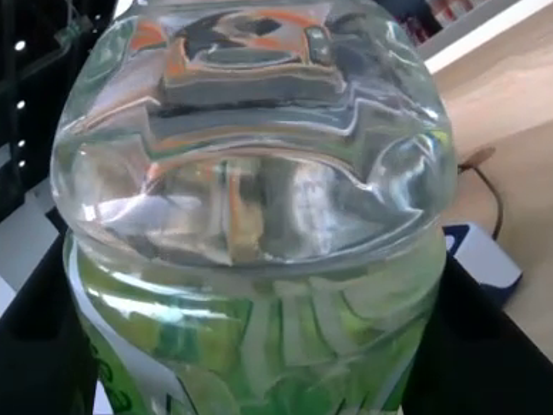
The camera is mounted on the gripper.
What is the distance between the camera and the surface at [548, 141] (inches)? 24.9 in
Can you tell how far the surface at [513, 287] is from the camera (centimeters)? 44.4 cm
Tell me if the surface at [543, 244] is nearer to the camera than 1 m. Yes
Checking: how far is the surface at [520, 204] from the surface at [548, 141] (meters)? 0.128 m
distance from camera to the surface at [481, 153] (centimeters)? 74.5 cm
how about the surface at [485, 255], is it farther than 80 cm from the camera No
